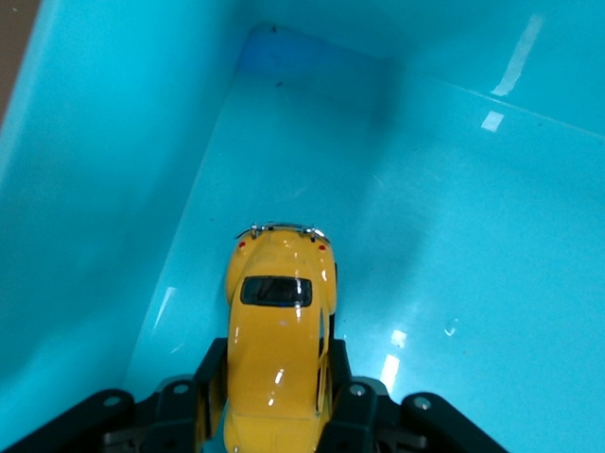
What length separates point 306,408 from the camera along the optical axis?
14.0cm

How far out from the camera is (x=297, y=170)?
18.9 cm

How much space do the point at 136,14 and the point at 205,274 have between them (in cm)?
12.2

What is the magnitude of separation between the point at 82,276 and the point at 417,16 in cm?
17.1

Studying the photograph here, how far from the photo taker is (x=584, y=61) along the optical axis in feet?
0.48

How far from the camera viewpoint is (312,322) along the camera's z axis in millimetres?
139

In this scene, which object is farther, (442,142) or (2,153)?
(442,142)

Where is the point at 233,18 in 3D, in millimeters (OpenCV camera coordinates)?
(-34, -100, 172)

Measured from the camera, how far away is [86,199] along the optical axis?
0.406 ft

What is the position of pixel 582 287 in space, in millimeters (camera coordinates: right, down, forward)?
(136, 29, 178)

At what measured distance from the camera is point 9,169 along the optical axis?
3.69 inches

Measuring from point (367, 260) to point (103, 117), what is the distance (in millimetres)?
130

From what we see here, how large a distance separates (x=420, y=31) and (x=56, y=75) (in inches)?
5.58

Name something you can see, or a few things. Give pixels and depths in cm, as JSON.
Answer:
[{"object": "car", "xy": [279, 339], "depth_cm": 13.9}, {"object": "bin floor", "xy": [424, 236], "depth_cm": 18.4}]

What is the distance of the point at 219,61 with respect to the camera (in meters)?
0.18

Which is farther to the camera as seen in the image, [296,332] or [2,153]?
[296,332]

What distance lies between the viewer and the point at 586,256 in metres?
0.18

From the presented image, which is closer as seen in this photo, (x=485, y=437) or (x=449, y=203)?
(x=485, y=437)
